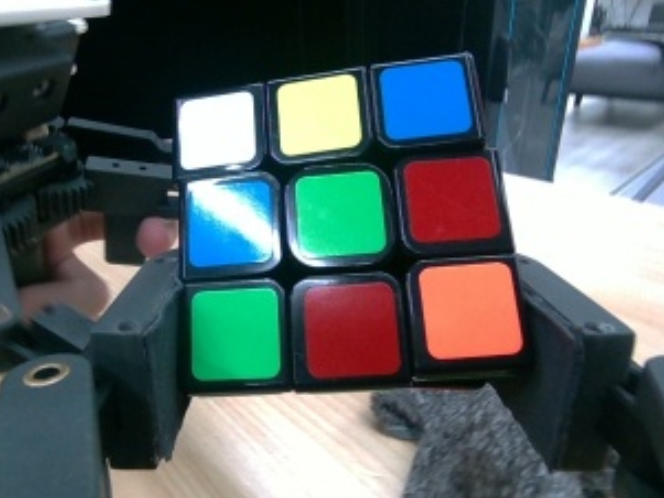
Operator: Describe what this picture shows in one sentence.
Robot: A scrambled puzzle cube is held between two dark gripper jaws above a light wooden surface, with a fuzzy grey item below it and part of a hand at the left.
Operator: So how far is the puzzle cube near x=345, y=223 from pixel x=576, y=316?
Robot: 3.7 cm
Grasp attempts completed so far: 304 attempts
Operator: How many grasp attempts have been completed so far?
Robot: 304 attempts
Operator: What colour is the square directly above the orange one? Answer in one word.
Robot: Red
